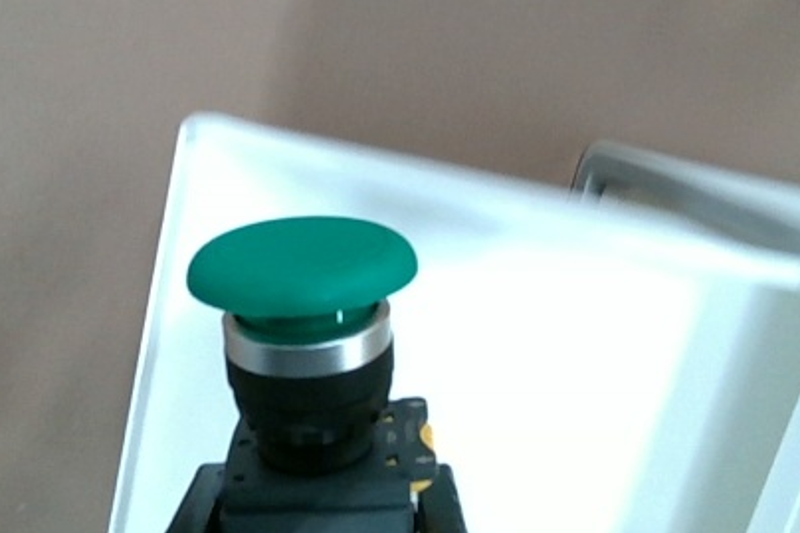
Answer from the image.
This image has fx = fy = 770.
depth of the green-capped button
12 centimeters
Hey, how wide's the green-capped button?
4 centimeters
